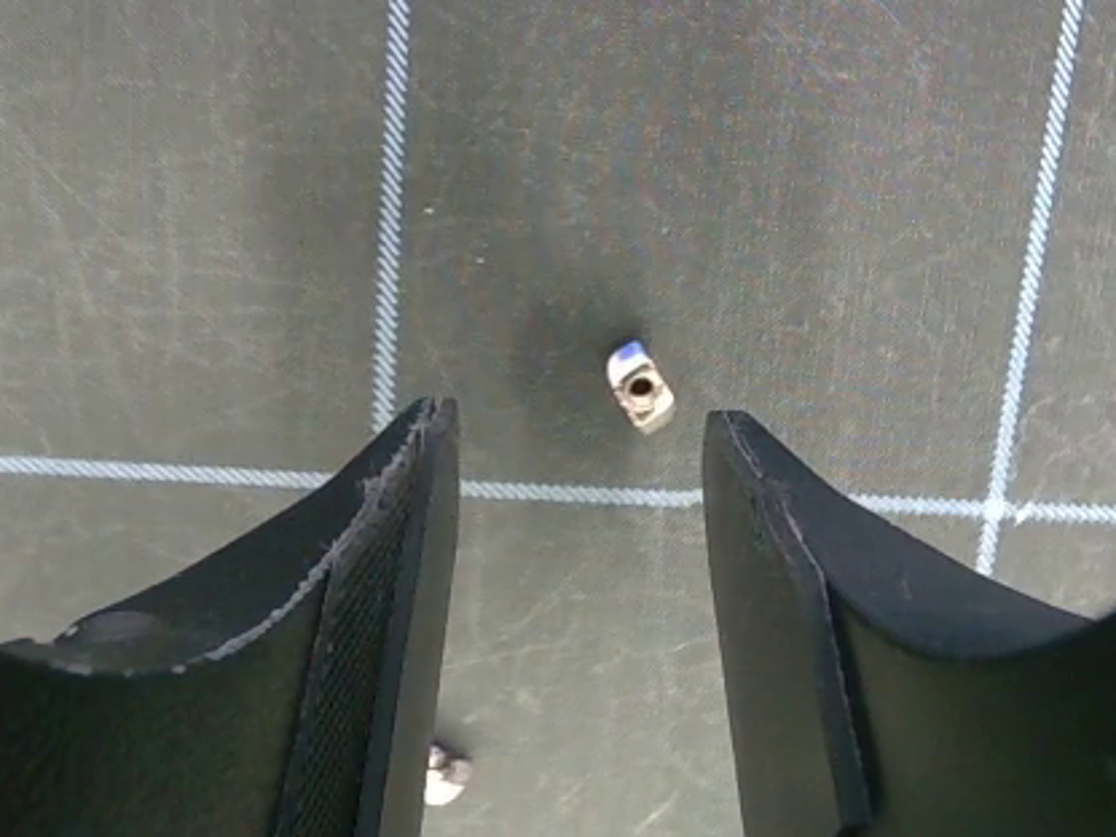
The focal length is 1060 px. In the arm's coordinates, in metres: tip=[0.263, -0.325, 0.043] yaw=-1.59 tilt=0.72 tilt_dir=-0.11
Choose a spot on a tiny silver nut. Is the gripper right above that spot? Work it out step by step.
Tiny silver nut: at (642, 384)
Going straight down, the gripper lands at: (567, 389)
Error right in the image ≈ 0.013 m
Error up in the image ≈ 0.000 m
Image right, in the arm's axes = (cos(yaw), sin(yaw)) = (cos(-1.59), sin(-1.59)) = (-0.019, -1.000)
Image up, in the arm's axes = (-sin(yaw), cos(yaw)) = (1.000, -0.019)
Move = error right × image right + error up × image up = 0.013 × (-0.019, -1.000) + 0.000 × (1.000, -0.019) = (0.000, -0.013) m
Target = tip + move = (0.263, -0.325) + (0.000, -0.013) = (0.263, -0.338) m
Length of the move = √(0.000² + (-0.013)²) = 0.013 m
Lined up (within 0.02 m)? 0.013 < 0.02, so yes
